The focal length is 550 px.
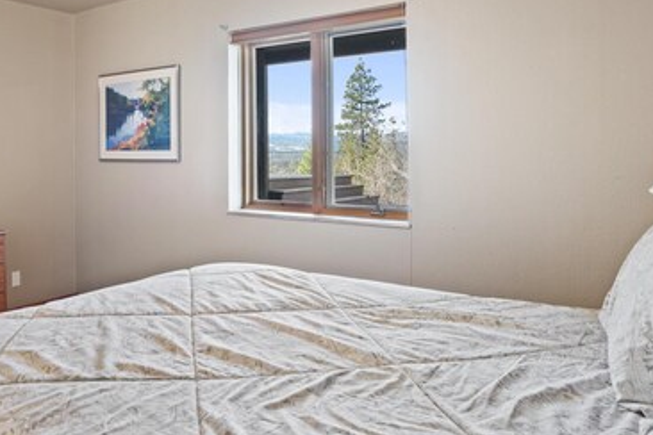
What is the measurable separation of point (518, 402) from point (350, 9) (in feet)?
8.14

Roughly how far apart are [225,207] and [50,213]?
5.61 ft

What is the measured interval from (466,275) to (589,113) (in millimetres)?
966

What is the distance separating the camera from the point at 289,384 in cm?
135

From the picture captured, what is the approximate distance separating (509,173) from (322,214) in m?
1.12

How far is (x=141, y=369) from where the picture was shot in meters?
1.37

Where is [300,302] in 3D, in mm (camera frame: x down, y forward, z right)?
(300, 2030, -103)

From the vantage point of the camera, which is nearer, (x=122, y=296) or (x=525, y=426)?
(x=525, y=426)

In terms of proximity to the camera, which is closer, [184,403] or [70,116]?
[184,403]

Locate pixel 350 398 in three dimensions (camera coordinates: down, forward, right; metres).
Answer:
(0.40, 1.30, 0.04)

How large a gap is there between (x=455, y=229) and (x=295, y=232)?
38.7 inches

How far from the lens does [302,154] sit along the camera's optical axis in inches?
141

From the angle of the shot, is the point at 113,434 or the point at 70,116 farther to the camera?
the point at 70,116

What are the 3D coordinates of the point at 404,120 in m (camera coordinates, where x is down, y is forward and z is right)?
(-0.57, 3.23, 0.43)

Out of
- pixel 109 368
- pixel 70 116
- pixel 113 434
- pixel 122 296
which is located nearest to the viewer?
pixel 113 434

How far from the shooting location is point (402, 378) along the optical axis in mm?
1416

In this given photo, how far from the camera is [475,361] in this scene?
1.54m

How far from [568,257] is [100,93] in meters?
3.47

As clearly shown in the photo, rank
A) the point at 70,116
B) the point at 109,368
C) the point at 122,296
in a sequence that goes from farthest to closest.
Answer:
1. the point at 70,116
2. the point at 122,296
3. the point at 109,368

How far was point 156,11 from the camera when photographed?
3.86m

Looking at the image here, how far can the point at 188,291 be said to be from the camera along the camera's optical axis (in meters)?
2.06

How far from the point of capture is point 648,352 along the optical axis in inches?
49.0

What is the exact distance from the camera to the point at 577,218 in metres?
2.75
